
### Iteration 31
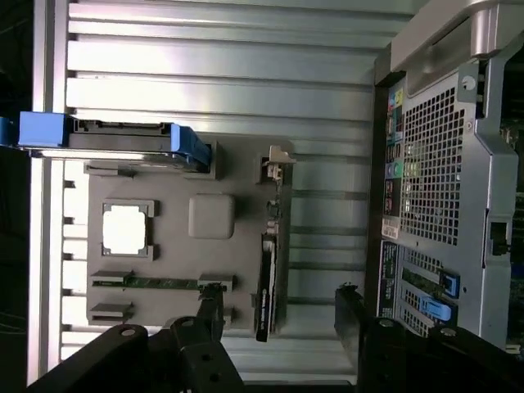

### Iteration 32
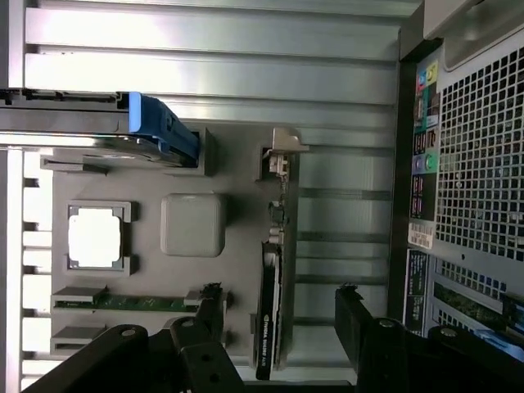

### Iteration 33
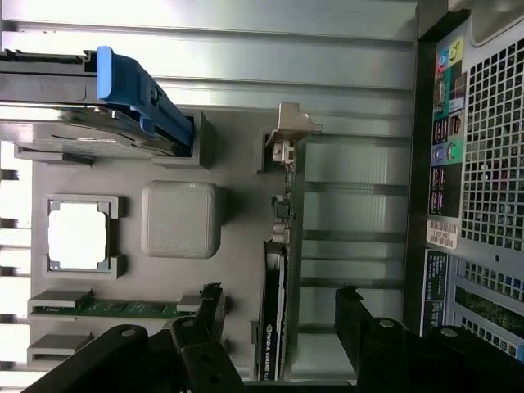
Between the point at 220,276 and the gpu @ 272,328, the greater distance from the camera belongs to the point at 220,276.
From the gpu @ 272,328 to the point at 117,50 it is 244mm.
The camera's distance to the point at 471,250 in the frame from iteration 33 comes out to 199mm.
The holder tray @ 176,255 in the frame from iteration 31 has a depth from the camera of 348mm.
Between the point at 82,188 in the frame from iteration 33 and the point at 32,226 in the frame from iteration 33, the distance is 52mm.
